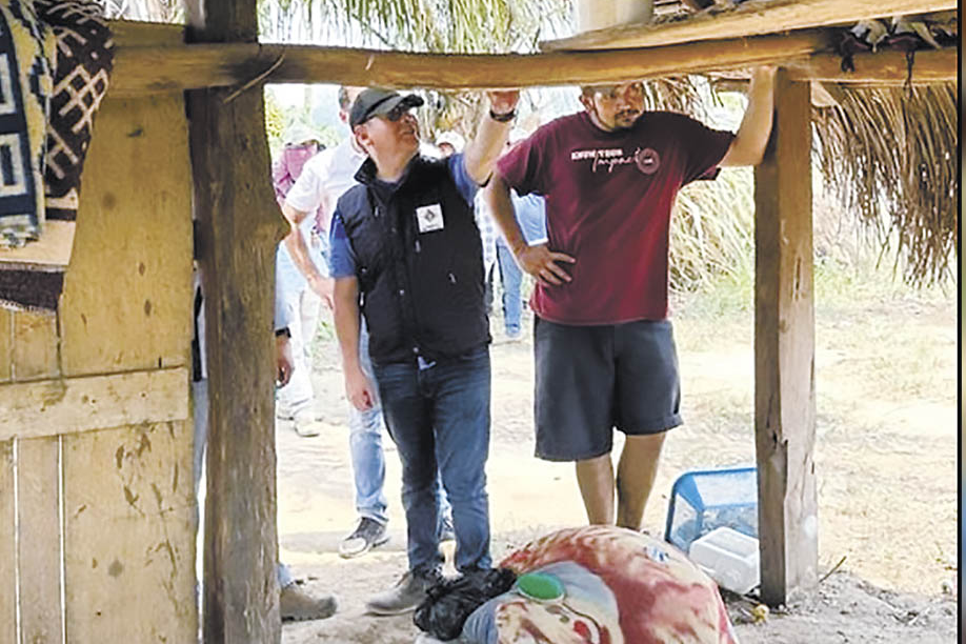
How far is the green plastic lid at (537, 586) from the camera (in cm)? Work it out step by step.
Opposite edges: (516, 581), (565, 592)
Real size ≈ 10.2 cm
Size in the image = √((565 − 516)² + (592 − 581)²) = 50 px
Focal length ≈ 1150 px
Distance = focal length × real size ÷ size in the image = 1150 × 10.2 ÷ 50 = 234.6 cm
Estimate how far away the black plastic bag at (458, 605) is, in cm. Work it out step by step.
Opposite edges: (425, 638), (500, 567)
Real size ≈ 23.2 cm
Size in the image = √((500 − 425)² + (638 − 567)²) = 103 px
Distance = focal length × real size ÷ size in the image = 1150 × 23.2 ÷ 103 = 259.0 cm
